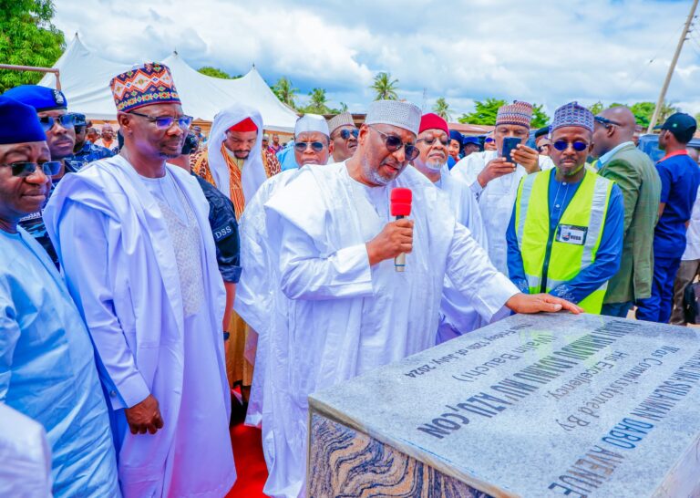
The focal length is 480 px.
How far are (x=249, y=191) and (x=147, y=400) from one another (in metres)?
2.46

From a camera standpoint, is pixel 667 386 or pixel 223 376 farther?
pixel 223 376

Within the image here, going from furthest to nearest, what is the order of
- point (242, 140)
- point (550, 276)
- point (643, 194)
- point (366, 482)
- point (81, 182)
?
1. point (242, 140)
2. point (643, 194)
3. point (550, 276)
4. point (81, 182)
5. point (366, 482)

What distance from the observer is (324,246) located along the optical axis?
222cm

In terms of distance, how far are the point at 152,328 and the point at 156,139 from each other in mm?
833

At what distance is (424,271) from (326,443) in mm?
1277

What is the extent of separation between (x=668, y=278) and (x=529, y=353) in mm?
3676

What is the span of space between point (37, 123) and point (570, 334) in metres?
2.09

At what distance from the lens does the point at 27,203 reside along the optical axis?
159 centimetres

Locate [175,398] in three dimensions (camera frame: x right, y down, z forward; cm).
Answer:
(-76, 65, 206)

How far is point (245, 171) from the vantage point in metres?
4.12

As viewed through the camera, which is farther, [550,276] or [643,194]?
[643,194]

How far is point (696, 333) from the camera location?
1875 millimetres

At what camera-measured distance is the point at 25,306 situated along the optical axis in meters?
1.43

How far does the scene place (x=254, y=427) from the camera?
3520 mm

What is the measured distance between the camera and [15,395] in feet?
4.58

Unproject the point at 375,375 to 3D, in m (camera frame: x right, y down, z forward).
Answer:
(0.08, 0.37, 1.40)

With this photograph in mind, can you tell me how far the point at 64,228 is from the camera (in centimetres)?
192

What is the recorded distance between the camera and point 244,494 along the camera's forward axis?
9.28 feet

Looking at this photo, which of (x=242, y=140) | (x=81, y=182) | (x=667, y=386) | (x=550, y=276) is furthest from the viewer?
(x=242, y=140)

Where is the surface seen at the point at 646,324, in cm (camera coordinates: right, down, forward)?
(124, 31, 199)

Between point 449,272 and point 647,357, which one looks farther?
point 449,272

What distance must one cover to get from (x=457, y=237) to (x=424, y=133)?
159cm
